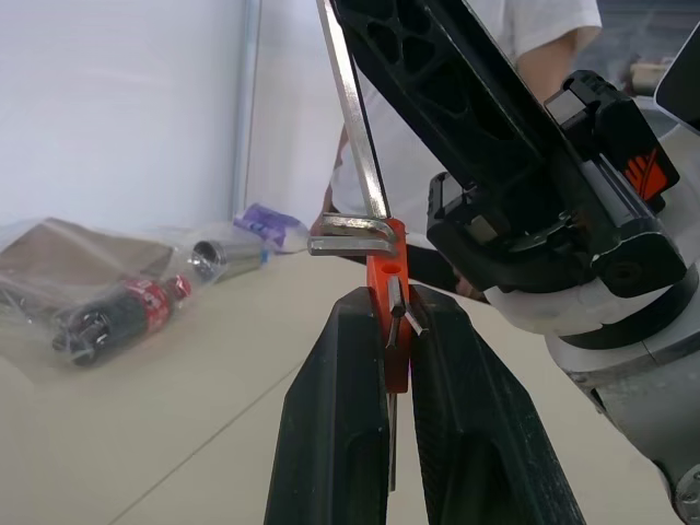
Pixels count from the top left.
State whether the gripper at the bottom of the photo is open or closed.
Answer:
Closed on an object
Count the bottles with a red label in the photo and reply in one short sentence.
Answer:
There is one bottle with a red label.
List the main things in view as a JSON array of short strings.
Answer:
["black gripper fingers", "red hex key holder", "metal hex keys", "black and white robot arm", "clear plastic bag", "bottle with a red label", "silver can", "purple packet", "person in a white shirt", "pale tabletop"]
Depth to the hex key holder at column 387, row 267, please. [mm] Format: JSON
Answer:
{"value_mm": 92}
